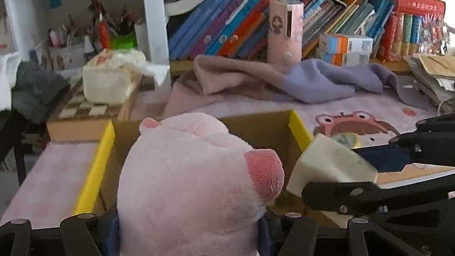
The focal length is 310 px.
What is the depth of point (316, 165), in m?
0.174
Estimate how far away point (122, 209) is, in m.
0.112
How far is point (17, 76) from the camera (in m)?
0.630
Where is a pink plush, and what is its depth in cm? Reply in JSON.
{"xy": [195, 189], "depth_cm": 10.4}
